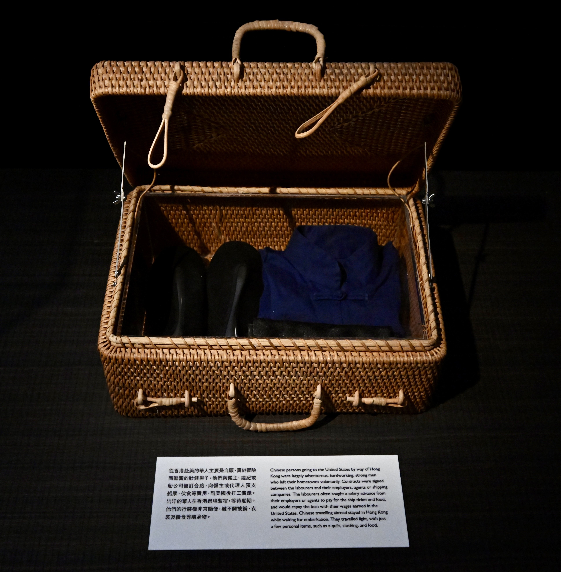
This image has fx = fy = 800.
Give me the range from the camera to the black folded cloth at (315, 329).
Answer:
~0.995 m
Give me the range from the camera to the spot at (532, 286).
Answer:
~1.181 m
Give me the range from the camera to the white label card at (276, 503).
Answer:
~0.957 m
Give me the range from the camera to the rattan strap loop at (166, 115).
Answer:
~0.931 m
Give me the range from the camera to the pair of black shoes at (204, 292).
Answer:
~1.112 m
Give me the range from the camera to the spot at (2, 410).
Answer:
~1.037 m
